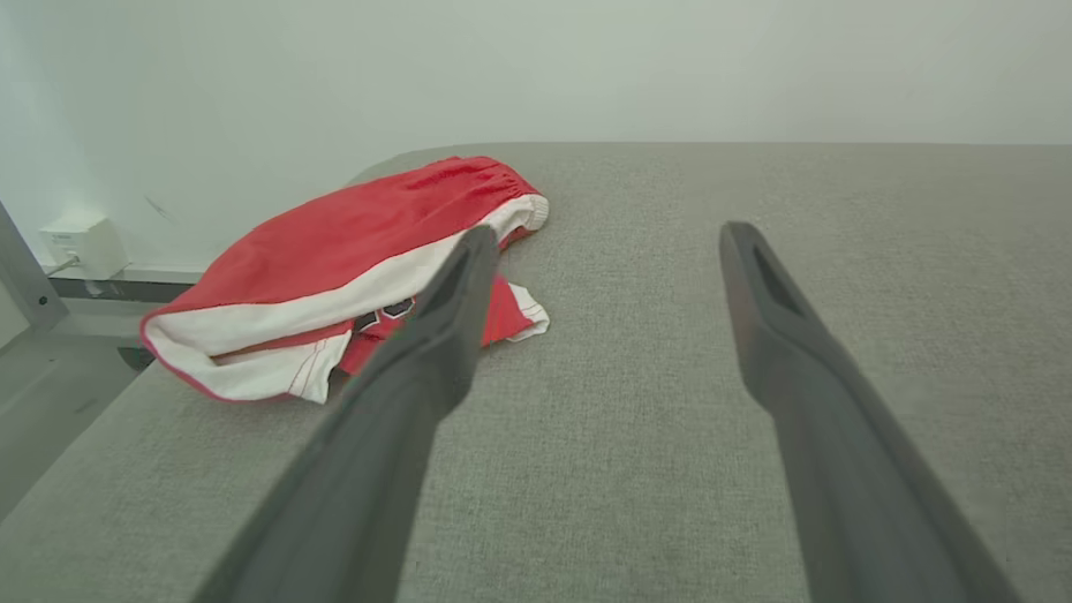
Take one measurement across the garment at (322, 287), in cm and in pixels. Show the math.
Actual size: about 21.6 cm
Edge pixels: (197, 388), (483, 158)
Size in the image = sqrt((483 - 197)^2 + (388 - 158)^2) = 367 px
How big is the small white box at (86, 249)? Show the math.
Actual size: about 10.5 cm
Edge pixels: (70, 215), (101, 279)
Size in the image = sqrt((101 - 70)^2 + (279 - 215)^2) = 71 px
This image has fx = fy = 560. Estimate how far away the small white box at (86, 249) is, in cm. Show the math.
Depth = focal length * actual size / size in the image = 560 * 10.5 / 71 = 82.8 cm
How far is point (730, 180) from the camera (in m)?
0.423
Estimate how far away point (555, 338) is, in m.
0.288
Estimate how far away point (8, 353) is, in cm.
75.8
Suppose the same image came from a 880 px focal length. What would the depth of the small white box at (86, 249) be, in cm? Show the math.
Depth = focal length * actual size / size in the image = 880 * 10.5 / 71 = 130.1 cm
